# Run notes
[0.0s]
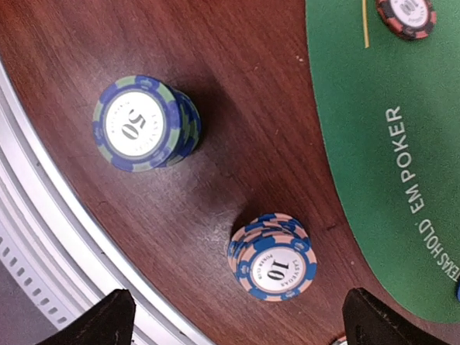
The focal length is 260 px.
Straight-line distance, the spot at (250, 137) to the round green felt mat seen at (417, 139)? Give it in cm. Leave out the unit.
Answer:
10.5
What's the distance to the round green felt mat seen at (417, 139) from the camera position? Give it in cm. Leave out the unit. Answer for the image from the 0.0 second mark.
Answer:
13.3
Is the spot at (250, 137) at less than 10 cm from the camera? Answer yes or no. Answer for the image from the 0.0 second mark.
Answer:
No.
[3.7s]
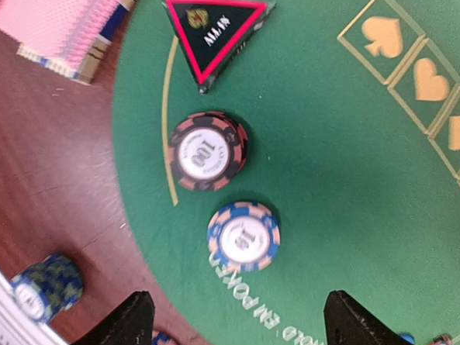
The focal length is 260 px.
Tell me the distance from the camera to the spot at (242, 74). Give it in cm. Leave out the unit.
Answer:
14.4
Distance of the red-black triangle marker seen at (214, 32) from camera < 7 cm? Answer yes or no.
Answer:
No.
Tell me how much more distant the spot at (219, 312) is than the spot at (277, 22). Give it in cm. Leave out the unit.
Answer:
2.6
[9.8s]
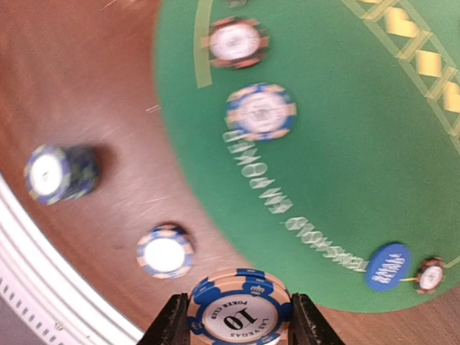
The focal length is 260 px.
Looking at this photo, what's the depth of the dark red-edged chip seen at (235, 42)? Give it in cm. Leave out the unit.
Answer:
16.8
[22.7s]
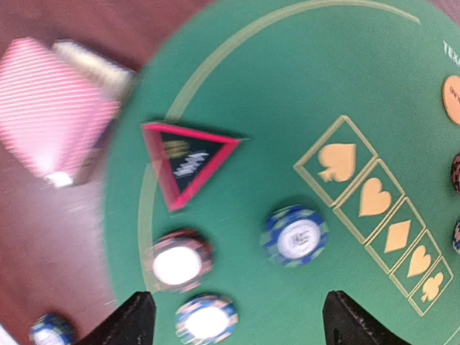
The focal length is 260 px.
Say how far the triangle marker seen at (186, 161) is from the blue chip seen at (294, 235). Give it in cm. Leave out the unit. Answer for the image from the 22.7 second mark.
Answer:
8.7
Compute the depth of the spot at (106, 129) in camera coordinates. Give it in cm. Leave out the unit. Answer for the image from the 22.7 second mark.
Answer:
17.3
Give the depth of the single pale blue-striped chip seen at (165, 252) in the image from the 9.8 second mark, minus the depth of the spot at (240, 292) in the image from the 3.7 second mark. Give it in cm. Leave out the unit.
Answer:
2.6
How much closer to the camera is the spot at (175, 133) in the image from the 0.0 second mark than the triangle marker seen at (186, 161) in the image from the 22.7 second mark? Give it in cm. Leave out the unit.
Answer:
7.0
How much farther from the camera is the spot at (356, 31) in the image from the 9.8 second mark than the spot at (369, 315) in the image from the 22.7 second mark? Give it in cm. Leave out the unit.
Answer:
11.1
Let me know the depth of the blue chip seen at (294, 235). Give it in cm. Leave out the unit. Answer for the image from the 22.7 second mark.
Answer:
17.0
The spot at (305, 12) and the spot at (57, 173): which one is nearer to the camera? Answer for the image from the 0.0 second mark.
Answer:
spot at (305, 12)
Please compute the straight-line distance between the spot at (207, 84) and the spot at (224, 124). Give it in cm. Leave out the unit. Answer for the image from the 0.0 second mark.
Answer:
2.4
